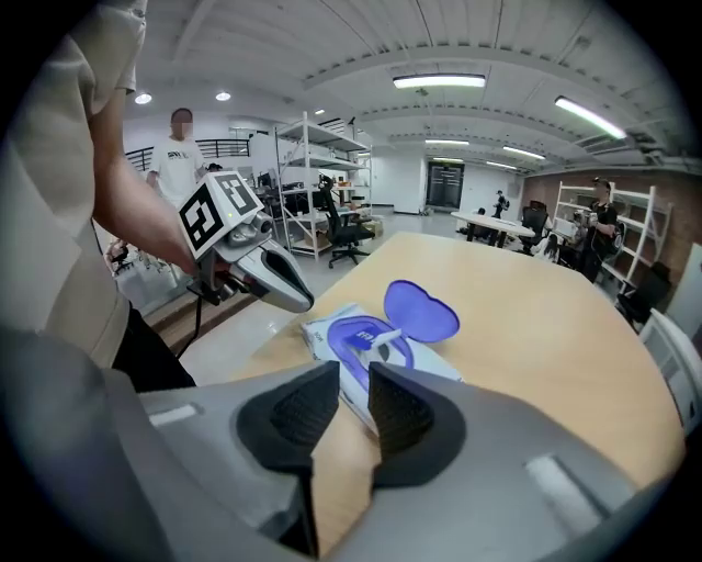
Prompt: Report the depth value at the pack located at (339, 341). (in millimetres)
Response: ~172mm

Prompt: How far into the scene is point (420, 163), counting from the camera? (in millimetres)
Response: ~5156mm

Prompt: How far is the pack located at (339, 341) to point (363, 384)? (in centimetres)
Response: ~5.2cm

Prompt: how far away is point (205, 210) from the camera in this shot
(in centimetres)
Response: ~12.7cm

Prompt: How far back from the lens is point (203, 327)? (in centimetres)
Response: ~117.0cm

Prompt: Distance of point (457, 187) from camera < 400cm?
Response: No

